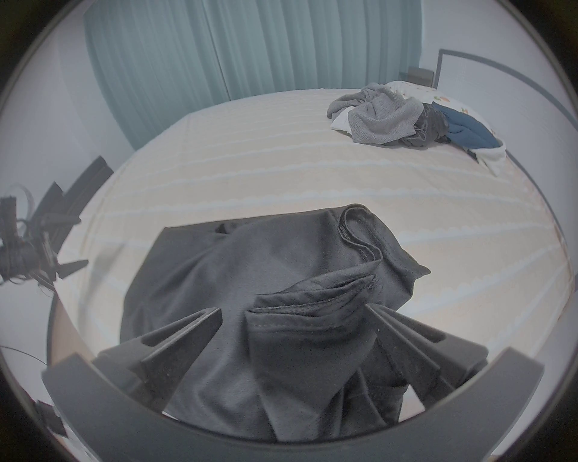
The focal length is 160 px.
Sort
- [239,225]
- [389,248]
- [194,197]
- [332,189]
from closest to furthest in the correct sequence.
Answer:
[389,248], [239,225], [332,189], [194,197]

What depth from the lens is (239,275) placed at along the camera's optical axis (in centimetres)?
14.0

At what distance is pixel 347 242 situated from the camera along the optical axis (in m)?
0.146

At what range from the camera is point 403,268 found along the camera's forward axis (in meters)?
0.118

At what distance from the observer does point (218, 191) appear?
24.4cm

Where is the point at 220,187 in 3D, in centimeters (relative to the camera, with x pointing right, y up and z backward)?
(-11.8, 7.6, -25.1)

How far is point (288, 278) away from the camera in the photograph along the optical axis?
5.20 inches

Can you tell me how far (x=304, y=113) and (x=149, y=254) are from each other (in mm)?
572

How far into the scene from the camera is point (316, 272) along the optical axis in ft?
0.441

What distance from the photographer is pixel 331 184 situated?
220mm

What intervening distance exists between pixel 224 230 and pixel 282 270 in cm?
9.0

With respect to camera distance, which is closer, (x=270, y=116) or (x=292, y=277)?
(x=292, y=277)

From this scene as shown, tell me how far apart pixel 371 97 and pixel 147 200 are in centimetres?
56.5

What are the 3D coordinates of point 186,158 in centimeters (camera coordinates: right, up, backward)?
(-27.9, 20.0, -35.6)

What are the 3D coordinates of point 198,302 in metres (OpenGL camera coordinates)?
(-0.085, -0.067, -0.128)

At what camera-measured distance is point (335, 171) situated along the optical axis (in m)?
0.238

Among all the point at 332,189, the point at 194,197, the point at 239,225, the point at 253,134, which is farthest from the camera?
the point at 253,134

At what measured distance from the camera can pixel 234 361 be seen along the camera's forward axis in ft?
0.314

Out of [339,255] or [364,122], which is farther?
[364,122]

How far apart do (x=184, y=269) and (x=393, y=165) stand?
0.349 metres

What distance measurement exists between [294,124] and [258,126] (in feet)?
0.364

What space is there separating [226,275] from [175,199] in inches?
8.67

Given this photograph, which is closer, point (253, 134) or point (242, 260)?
point (242, 260)
